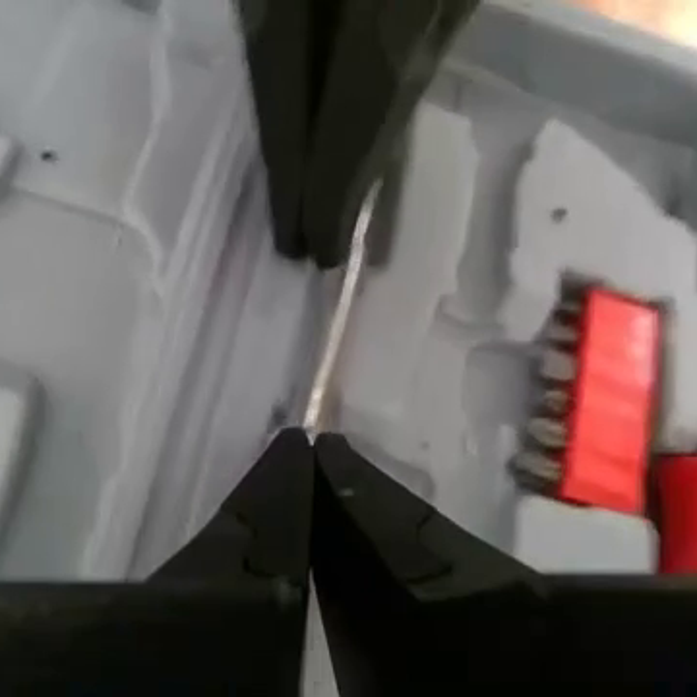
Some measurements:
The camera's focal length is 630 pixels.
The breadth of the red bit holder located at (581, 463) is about 2.5cm.
